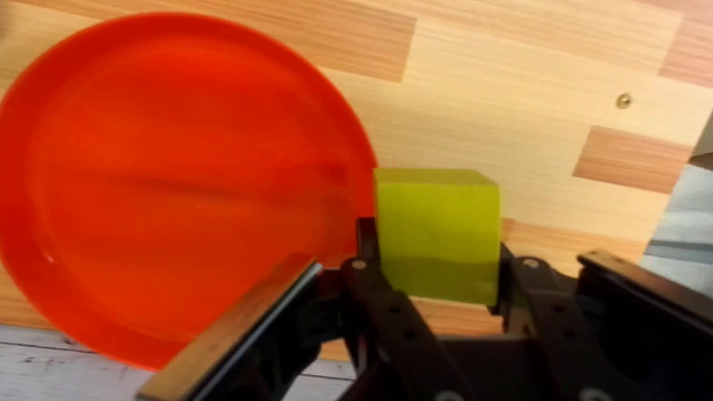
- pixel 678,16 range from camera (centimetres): 21.9
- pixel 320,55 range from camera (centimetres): 21.3
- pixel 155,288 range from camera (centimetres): 24.6
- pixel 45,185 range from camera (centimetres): 22.3
